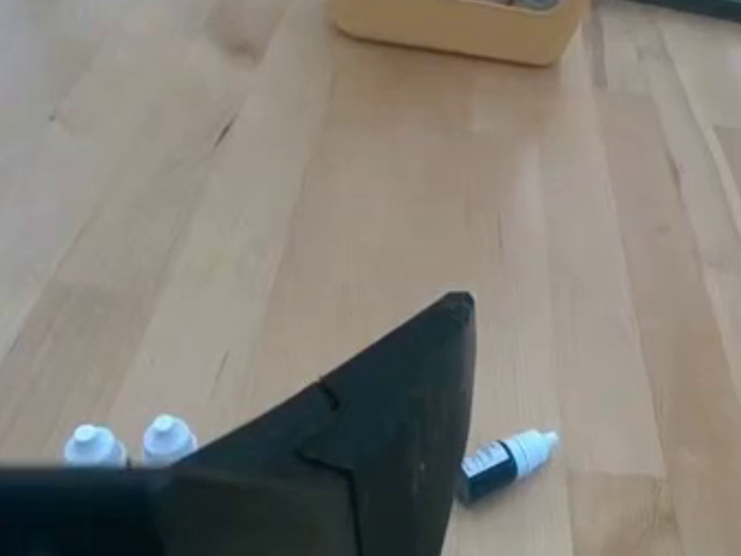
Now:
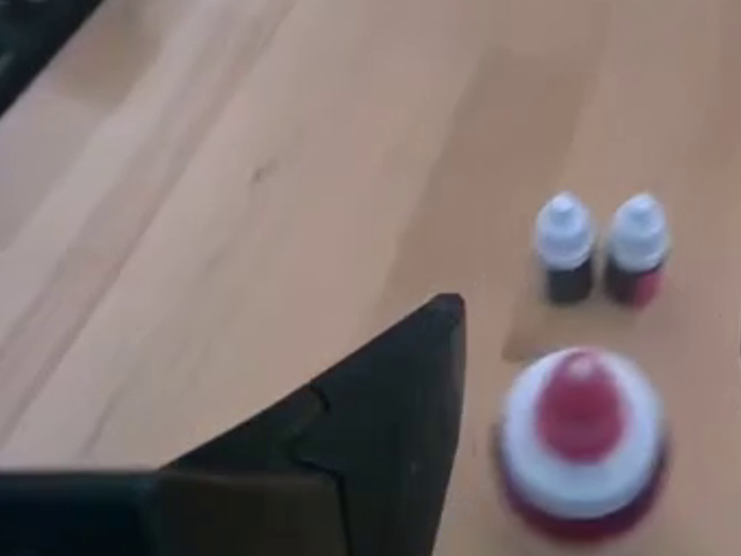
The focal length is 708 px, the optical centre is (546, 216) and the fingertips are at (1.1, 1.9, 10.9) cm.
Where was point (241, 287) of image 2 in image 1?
out of view
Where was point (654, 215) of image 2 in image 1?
[178, 430]
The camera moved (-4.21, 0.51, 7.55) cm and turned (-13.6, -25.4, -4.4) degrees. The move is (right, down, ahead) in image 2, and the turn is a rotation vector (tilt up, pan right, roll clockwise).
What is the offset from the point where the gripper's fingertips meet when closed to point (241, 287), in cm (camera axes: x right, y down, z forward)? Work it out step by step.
Same point in image 1: out of view, so can't triangulate
Estimated depth: about 24.1 cm
Right of the camera = (x - centre x) * depth / focal length = (241 - 546) * 24.1 / 708 = -10.4 cm
Down from the camera = (y - centre y) * depth / focal length = (287 - 216) * 24.1 / 708 = 2.4 cm
From the fingertips = (right, down, depth) - fingertips = (-10.4, 2.4, 24.1) - (1.1, 1.9, 10.9) = (-11.5, 0.5, 13.2) cm
Between the fingers? no
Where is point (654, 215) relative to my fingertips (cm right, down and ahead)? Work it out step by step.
Same point in image 1: (178, 430)
Lens distortion: small
With the camera's turn undone = (178, 430) rotated by (13.6, 25.4, 4.4) degrees = (521, 227)
Disparity in x = 521 - 654 = -133 px
Pixels from centre = 521 - 546 = -25 px
Depth = (focal length * move right - pixels from centre * move ahead) / disparity = (708 * (-4.21) - (-25) * 7.55) / (-133) = (-2980.68 - (-188.75)) / (-133) = -2791.93 / (-133) = 21.0 cm
Right of the camera = (x - centre x) * depth / focal length = (654 - 546) * 21.0 / 708 = 3.2 cm
Down from the camera = (y - centre y) * depth / focal length = (215 - 216) * 21.0 / 708 = 0.0 cm
From the fingertips = (right, down, depth) - fingertips = (3.2, 0.0, 21.0) - (1.1, 1.9, 10.9) = (2.1, -1.9, 10.1) cm
Between the fingers? no
